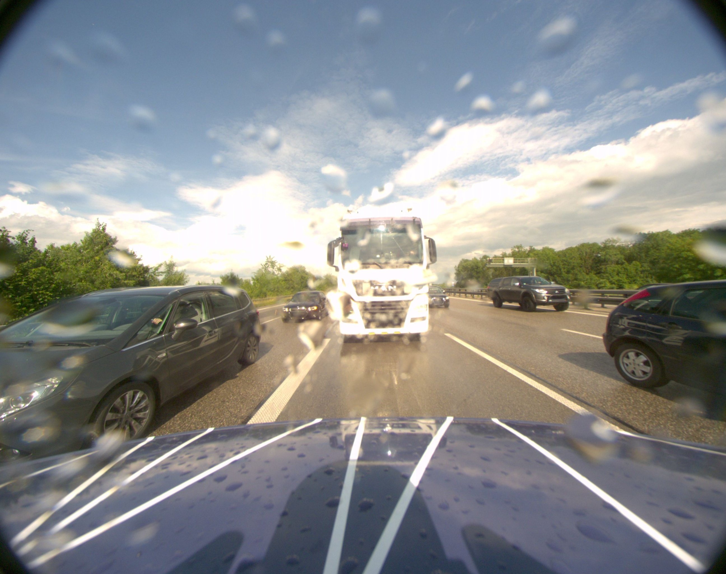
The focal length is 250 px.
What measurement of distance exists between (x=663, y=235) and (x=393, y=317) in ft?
377

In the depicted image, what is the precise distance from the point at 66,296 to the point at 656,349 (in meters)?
21.4

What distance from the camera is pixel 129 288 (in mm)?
14689

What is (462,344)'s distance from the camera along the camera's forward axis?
695 cm

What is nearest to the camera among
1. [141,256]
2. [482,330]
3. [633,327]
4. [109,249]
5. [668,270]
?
[633,327]

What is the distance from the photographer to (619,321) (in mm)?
3808

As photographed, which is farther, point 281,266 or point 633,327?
point 281,266

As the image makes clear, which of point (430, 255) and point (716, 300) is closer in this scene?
point (716, 300)

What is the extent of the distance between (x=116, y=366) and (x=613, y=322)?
252 inches

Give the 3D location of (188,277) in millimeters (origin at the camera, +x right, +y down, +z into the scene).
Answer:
(-14950, -1078, 21661)

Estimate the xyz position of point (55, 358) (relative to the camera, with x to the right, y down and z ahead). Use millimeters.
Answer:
(-3101, 692, 2558)

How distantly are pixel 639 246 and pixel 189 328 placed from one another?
375ft

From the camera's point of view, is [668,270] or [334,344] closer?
[334,344]

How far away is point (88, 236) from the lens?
15.4 meters

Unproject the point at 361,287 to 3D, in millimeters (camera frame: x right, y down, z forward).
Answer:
(-66, -63, 6502)

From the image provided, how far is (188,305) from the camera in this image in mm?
3817

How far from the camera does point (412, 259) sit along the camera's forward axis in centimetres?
712

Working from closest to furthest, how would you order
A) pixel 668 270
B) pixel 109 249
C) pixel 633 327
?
1. pixel 633 327
2. pixel 109 249
3. pixel 668 270

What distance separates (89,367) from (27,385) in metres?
0.36

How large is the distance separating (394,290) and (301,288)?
55.8 m

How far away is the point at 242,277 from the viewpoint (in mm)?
39753

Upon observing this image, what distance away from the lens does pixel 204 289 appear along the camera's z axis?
879 inches

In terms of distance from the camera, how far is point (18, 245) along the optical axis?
1332cm
